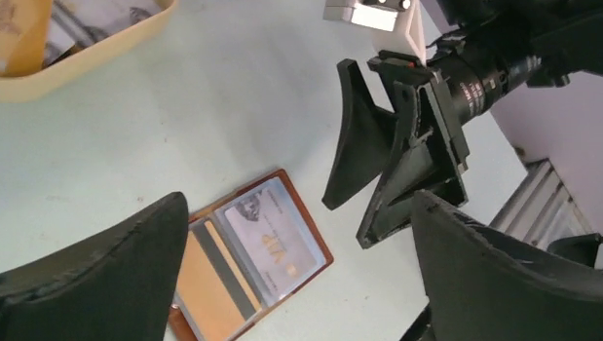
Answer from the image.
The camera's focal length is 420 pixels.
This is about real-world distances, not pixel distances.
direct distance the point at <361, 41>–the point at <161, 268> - 47.4 cm
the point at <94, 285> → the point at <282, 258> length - 29.4 cm
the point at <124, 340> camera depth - 9.9 cm
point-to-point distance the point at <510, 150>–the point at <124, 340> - 65.4 cm
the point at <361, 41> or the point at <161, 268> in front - the point at <161, 268>
